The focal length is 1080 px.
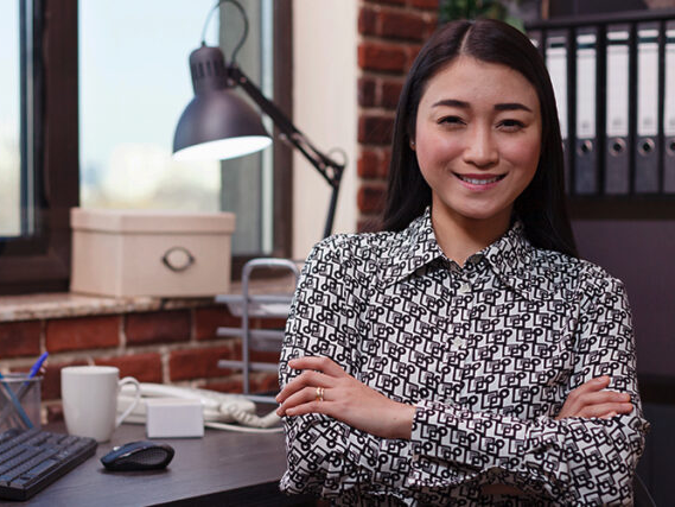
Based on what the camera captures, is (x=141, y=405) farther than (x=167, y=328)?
No

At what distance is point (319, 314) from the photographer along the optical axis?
1.29 meters

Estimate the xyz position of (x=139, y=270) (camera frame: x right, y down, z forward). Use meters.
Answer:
(-0.39, 0.03, 2.10)

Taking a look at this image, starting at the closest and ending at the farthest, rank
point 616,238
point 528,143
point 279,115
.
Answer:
1. point 528,143
2. point 279,115
3. point 616,238

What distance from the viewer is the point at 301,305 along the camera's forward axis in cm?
130

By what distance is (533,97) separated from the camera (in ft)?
4.22

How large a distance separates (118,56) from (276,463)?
117cm

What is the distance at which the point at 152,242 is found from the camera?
2101mm

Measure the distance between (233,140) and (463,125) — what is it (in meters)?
0.74

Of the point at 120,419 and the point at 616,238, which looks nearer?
the point at 120,419

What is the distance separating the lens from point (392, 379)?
128 centimetres

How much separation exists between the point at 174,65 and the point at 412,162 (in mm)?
1172

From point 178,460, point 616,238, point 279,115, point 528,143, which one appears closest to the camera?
point 528,143

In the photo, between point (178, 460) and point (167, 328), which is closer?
point (178, 460)

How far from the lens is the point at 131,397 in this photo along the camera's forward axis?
5.82 ft

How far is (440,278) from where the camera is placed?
52.5 inches

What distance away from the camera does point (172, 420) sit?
5.43 ft

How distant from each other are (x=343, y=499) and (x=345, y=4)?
1507mm

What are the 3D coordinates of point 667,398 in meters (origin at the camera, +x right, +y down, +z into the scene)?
(0.72, 0.32, 2.41)

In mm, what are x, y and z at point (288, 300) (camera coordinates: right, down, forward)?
(-88, 86, 1963)

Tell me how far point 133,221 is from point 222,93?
1.11 feet

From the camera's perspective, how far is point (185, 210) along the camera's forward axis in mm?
2379

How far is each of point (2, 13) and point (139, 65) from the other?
0.33 meters
